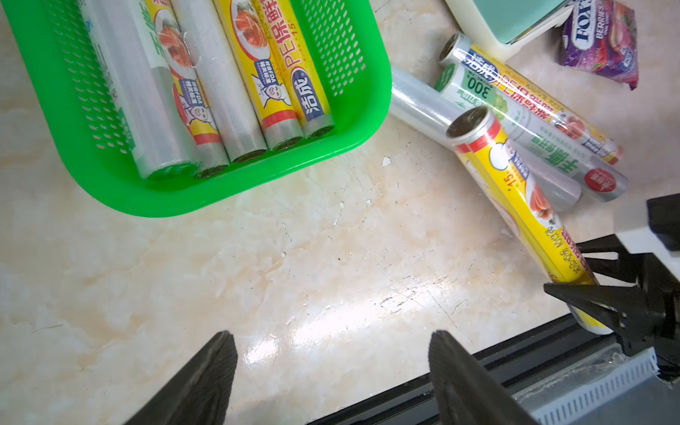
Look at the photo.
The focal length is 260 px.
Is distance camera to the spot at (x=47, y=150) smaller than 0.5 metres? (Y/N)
Y
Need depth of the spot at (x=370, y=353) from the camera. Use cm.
33.3
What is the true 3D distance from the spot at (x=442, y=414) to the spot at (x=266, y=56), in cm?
29.1
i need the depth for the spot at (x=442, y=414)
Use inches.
3.7
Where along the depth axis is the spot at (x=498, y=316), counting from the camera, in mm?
383
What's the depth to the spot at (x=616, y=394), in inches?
16.9
